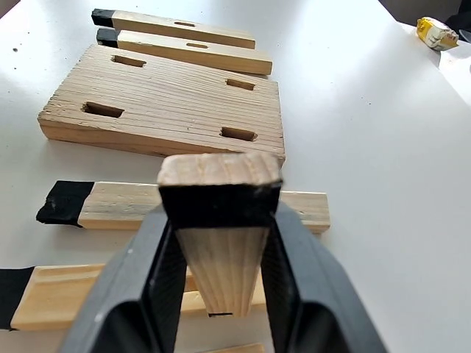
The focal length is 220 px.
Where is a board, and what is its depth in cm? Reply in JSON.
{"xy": [125, 101], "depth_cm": 22.8}
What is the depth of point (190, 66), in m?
0.280
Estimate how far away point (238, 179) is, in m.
0.065
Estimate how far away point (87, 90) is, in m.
0.225
